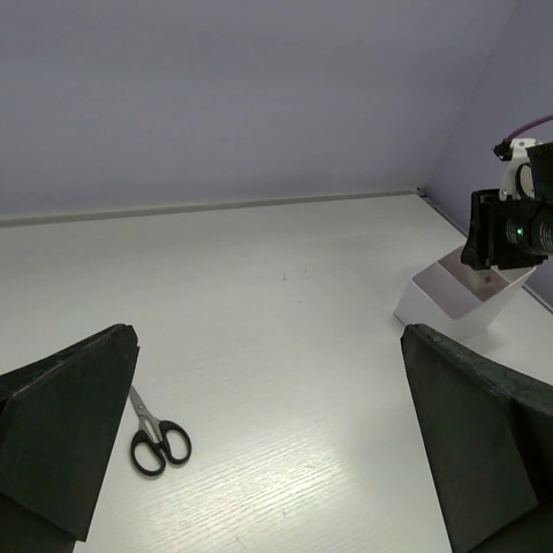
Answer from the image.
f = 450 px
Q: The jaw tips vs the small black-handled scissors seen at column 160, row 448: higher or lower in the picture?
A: Higher.
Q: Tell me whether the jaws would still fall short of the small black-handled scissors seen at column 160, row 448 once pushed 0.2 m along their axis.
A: No.
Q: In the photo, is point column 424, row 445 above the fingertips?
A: No.
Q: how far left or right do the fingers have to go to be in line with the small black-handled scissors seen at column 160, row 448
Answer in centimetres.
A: Left 11.9 cm.
